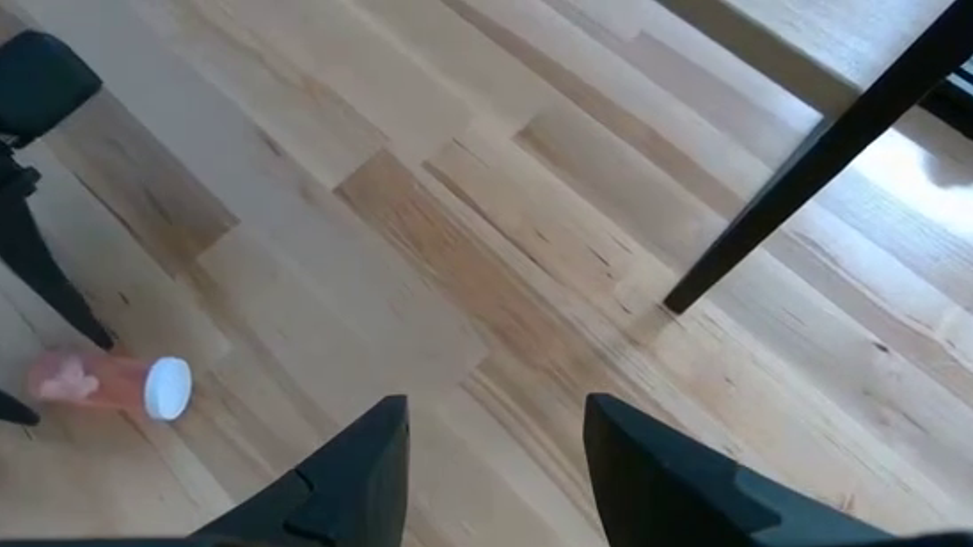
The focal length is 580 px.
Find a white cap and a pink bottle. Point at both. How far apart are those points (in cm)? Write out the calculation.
White cap: pixel (169, 373), depth ~ 24.7 cm
Pink bottle: pixel (82, 379), depth ~ 26.1 cm
Offset in the image plane ~ 4.8 cm
Depth offset = 26.1 - 24.7 = 1.4 cm
Straight-line distance = sqrt(offset in the image plane**2 + depth offset**2) = sqrt(4.8**2 + 1.4**2) = 5.0 cm
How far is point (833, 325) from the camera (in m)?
0.285
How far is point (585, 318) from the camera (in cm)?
28.1
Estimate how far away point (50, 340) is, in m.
0.268
